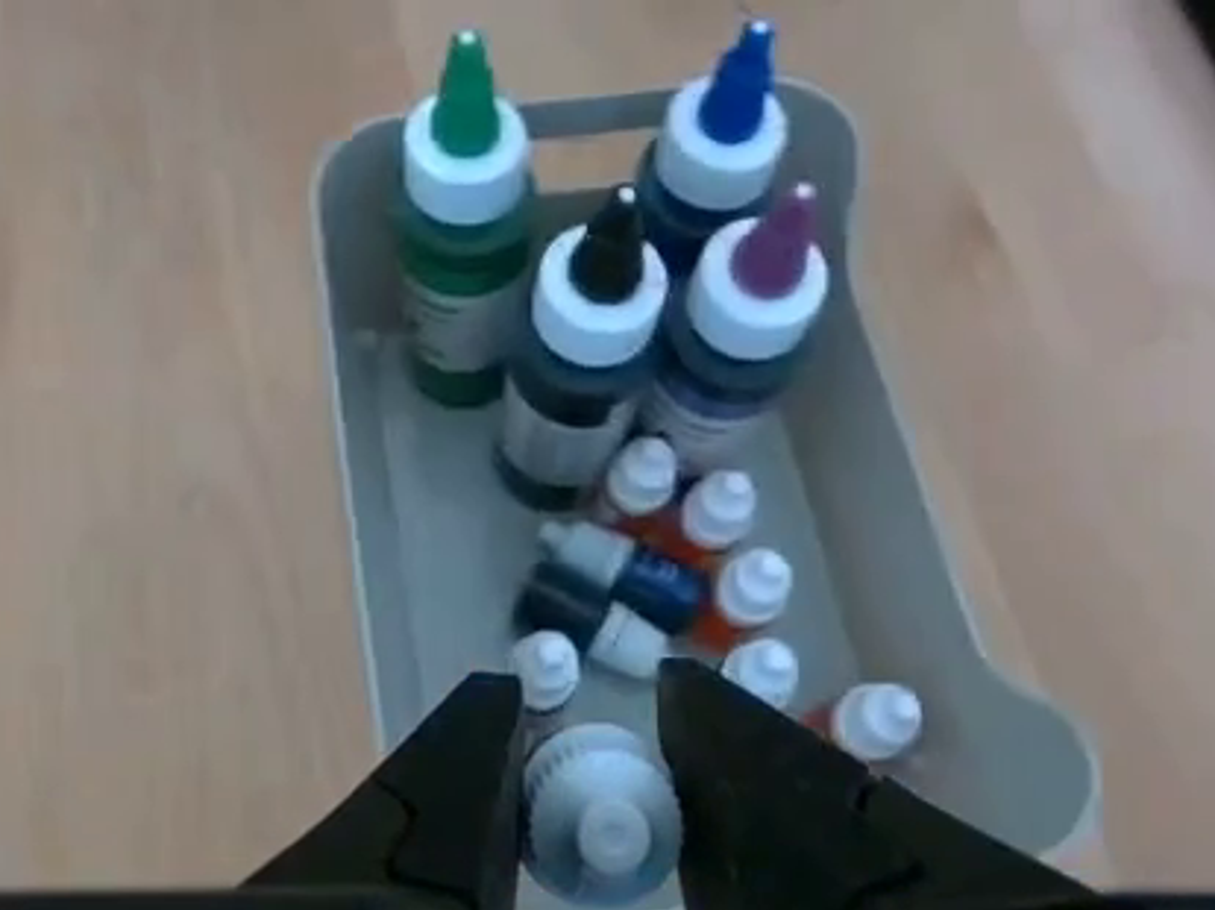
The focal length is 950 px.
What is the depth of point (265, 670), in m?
0.27
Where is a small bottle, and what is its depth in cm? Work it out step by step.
Pixel: (658, 588)
Edge pixels: (542, 531), (699, 610)
Size in the image = √((699 − 542)² + (610 − 531)²) = 176 px
Physical size ≈ 4.8 cm
Depth = focal length × physical size ÷ size in the image = 950 × 4.8 ÷ 176 = 25.9 cm
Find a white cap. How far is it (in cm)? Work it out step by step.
Pixel: (881, 708)
Edge pixels: (832, 723), (920, 723)
Size in the image = 920 − 832 = 88 px
Physical size ≈ 2.0 cm
Depth = focal length × physical size ÷ size in the image = 950 × 2.0 ÷ 88 = 21.6 cm
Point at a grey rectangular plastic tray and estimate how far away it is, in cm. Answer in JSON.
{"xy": [876, 626], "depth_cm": 25.5}
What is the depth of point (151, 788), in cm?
25.3
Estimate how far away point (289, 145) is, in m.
0.33
